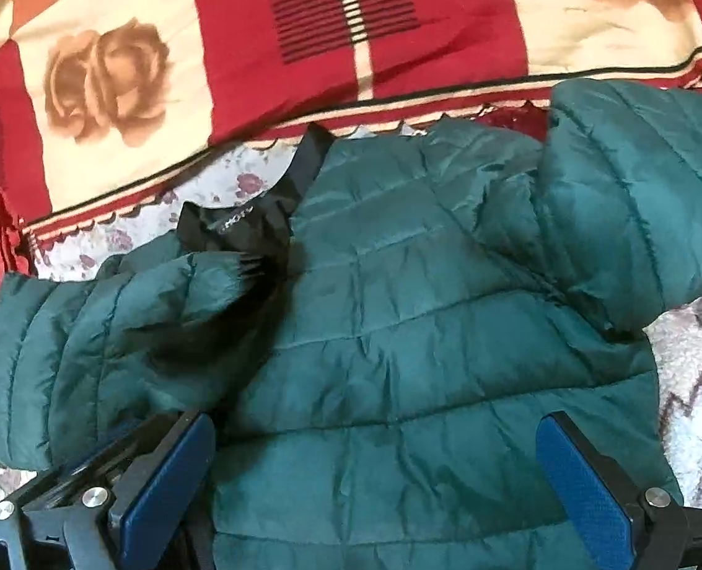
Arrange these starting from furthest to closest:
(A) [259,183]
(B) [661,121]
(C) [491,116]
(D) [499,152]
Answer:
(A) [259,183] > (C) [491,116] > (D) [499,152] > (B) [661,121]

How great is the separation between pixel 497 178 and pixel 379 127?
139 mm

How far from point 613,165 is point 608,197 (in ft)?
0.06

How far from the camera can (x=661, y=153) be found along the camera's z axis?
0.12 metres

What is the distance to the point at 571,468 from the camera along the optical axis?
79 millimetres

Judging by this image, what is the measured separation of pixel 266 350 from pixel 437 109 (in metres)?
0.22

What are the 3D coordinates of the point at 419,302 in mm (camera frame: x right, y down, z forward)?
(31, 8, 172)

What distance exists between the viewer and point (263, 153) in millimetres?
324

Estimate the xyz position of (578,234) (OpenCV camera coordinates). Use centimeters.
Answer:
(8.7, -2.1, 13.1)

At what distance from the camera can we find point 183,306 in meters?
0.18

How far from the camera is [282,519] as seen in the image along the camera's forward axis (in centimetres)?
13.1

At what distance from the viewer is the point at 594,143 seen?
0.14 m

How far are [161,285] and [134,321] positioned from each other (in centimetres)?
2.5

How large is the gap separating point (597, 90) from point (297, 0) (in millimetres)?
242

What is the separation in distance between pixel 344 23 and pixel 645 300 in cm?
28.7

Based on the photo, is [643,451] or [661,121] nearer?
[643,451]

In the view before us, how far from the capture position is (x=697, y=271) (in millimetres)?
98

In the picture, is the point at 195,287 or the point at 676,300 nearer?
the point at 676,300

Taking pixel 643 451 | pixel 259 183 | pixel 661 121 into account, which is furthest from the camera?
pixel 259 183

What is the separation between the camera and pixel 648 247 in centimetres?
11.0

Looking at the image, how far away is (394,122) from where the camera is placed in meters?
0.29

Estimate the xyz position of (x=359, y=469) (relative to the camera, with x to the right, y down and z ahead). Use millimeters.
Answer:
(2, 69, 134)
